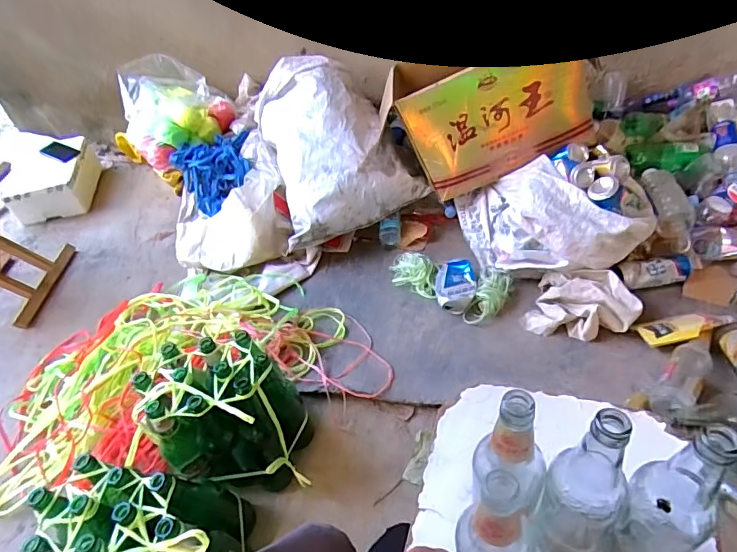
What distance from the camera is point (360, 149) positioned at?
1.191m

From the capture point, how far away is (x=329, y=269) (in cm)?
125.1

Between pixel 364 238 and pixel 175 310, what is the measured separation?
532 mm

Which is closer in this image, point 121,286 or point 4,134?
point 121,286

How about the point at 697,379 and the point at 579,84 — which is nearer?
the point at 697,379

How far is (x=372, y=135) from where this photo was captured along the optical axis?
1241 mm

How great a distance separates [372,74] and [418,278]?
784 mm

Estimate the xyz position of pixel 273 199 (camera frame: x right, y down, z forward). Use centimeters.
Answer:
(-25.7, -20.8, 126.2)

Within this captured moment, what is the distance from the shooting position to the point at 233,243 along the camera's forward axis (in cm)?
125.2

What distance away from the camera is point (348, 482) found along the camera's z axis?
2.807 ft

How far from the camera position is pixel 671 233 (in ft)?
3.599

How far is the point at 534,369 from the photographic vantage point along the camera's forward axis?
955mm

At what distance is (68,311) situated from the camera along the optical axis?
1.294 m

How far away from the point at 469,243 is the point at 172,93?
3.636 feet

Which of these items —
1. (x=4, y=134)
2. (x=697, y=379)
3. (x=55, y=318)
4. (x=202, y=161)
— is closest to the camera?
(x=697, y=379)

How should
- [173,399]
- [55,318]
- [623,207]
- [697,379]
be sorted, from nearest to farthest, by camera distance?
[173,399]
[697,379]
[623,207]
[55,318]

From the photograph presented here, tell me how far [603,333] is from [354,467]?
0.605 metres

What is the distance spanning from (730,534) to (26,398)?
1395 mm

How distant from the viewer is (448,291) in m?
1.100

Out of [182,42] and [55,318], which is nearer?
[55,318]

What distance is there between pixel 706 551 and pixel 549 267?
2.163 feet

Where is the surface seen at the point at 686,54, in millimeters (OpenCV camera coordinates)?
(902, -626, 1301)

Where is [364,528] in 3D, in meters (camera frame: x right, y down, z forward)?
(-0.006, 0.434, 0.795)
